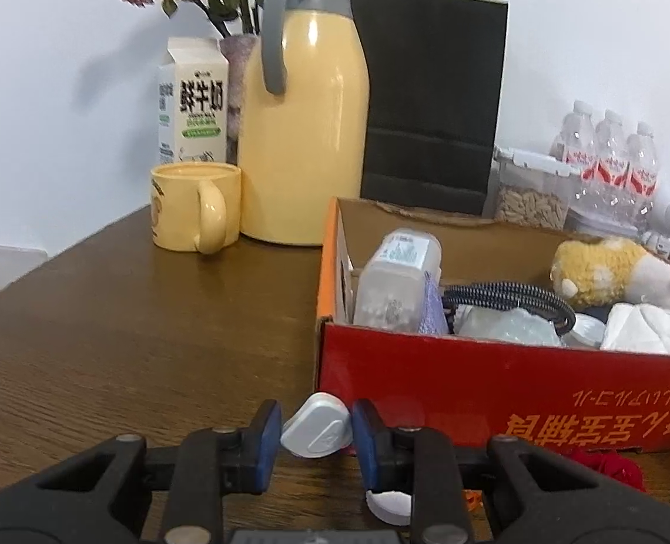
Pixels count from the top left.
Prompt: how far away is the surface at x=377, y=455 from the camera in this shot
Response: 3.8 in

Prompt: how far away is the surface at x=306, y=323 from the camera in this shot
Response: 12.2 in

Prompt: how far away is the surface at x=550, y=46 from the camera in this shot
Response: 22.2 in

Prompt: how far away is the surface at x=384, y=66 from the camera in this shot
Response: 20.6 in

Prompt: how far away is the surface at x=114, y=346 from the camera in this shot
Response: 10.0 in

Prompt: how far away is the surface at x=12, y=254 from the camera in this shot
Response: 31.2 in

